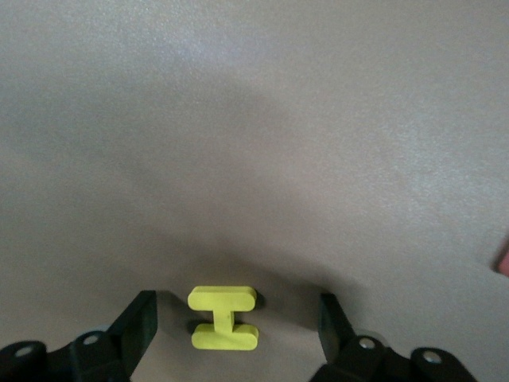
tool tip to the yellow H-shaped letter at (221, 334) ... 2.3 centimeters.
